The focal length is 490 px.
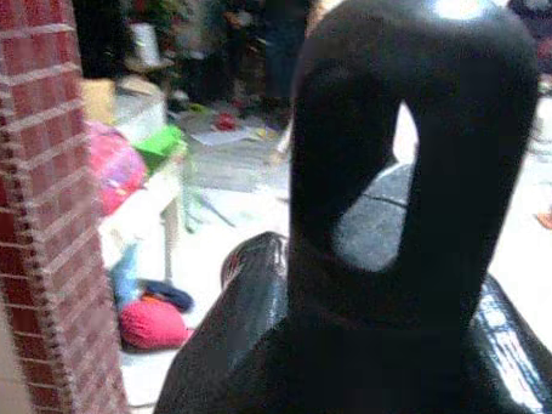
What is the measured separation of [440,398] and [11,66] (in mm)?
652

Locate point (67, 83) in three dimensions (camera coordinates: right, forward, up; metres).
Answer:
(-0.291, 0.715, 0.172)

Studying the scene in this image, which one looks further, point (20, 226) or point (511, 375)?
point (20, 226)

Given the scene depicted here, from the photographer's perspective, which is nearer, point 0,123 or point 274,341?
point 274,341

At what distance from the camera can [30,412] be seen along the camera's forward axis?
823 millimetres

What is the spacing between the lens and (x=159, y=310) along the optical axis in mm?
1250

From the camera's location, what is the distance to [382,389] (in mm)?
59

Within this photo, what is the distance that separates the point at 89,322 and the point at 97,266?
3.66 inches

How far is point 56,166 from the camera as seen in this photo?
27.64 inches

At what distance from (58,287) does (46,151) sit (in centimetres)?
19.7

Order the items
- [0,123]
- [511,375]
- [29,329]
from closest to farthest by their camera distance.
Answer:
[511,375]
[0,123]
[29,329]

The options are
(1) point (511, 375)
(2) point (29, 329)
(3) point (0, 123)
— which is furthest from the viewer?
(2) point (29, 329)

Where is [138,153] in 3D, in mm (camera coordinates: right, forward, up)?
(-320, 1187, 125)

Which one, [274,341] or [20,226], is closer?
[274,341]

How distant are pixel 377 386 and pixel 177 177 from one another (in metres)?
1.254

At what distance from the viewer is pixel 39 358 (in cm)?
74.9

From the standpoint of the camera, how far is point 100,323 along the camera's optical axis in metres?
0.871

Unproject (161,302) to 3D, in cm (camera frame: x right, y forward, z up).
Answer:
(-30.3, 133.0, -25.7)

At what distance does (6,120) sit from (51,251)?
0.197m

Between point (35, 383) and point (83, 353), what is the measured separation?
0.253 feet

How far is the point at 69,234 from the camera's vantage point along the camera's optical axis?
75.0 centimetres

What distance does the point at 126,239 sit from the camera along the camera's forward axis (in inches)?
41.19

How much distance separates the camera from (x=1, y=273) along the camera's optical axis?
2.250 ft
